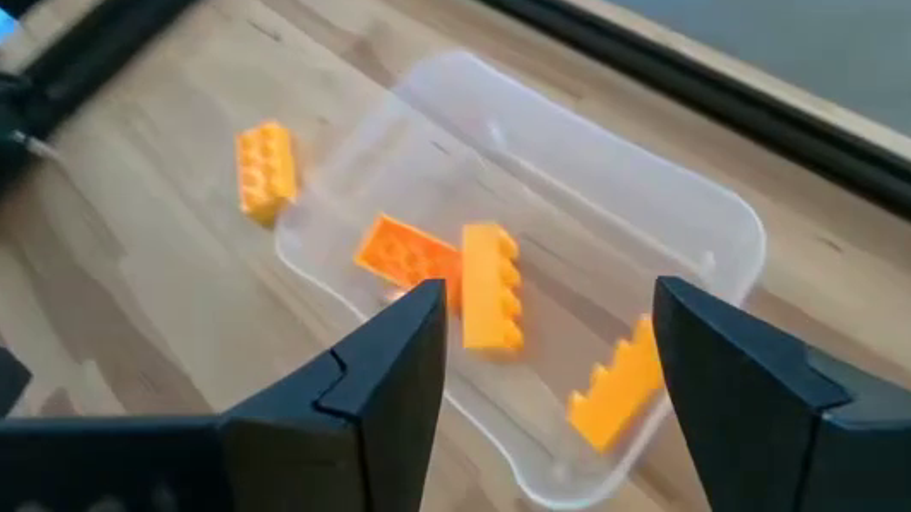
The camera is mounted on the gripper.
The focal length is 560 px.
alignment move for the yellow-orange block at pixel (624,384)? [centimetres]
Just 4.5 cm to the right and 10.6 cm down.
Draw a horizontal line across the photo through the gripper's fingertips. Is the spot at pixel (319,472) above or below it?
In the photo, the spot at pixel (319,472) is below the gripper's fingertips.
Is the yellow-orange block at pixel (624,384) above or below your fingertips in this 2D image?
In the 2D image, the yellow-orange block at pixel (624,384) is below the fingertips.
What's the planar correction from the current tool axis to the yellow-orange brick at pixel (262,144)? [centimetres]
To center the yellow-orange brick at pixel (262,144) on the tool axis, the gripper moves 17.5 cm to the left and 3.9 cm down.
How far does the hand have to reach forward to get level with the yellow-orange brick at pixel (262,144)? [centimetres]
Roughly 27.7 cm ahead of the tips.
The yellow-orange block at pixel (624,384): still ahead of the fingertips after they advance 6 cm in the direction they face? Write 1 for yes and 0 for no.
1
